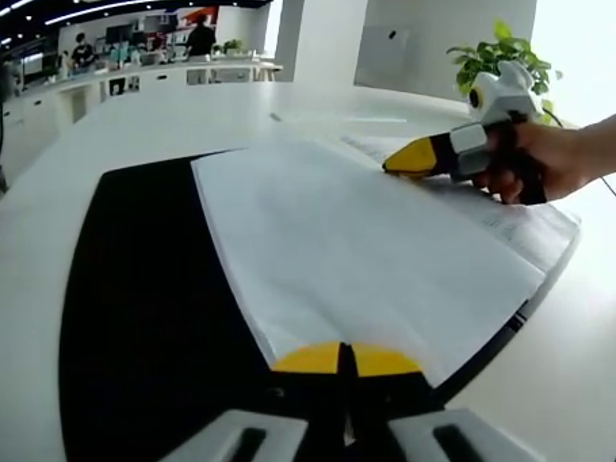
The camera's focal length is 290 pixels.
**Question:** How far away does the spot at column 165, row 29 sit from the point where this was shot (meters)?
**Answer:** ~3.481 m.

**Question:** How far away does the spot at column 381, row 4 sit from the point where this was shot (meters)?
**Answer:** ~2.862 m.

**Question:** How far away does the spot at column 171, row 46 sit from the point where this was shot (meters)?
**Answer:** ~3.544 m.

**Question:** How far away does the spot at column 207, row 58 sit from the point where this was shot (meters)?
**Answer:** ~3.624 m.

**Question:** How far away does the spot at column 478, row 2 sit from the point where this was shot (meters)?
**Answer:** ~1.757 m.

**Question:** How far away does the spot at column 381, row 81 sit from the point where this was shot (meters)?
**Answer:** ~3.151 m.

